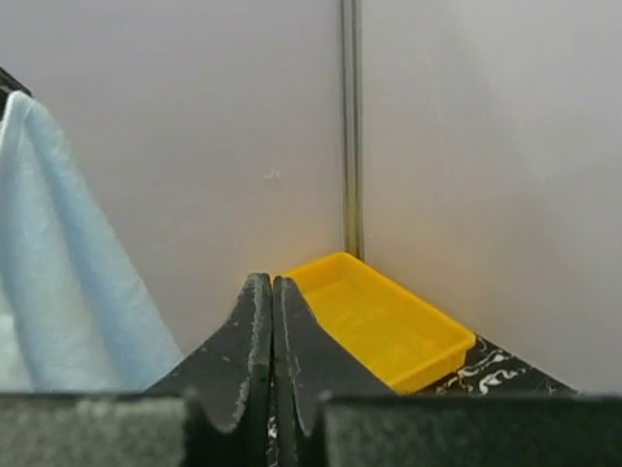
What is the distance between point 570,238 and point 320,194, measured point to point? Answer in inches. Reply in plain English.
Point 570,238 and point 320,194 are 19.0 inches apart.
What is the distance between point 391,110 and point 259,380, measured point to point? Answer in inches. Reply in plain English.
Point 391,110 and point 259,380 are 41.6 inches apart.
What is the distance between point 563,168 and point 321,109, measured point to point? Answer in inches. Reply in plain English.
Point 563,168 and point 321,109 are 17.8 inches apart.
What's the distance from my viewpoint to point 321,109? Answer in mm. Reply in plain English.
From the viewpoint of this photo, point 321,109 is 1137 millimetres away.
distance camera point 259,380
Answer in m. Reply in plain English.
Point 259,380 appears at a camera distance of 0.085 metres.
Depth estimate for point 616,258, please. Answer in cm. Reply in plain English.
From the viewpoint of this photo, point 616,258 is 85.5 centimetres away.
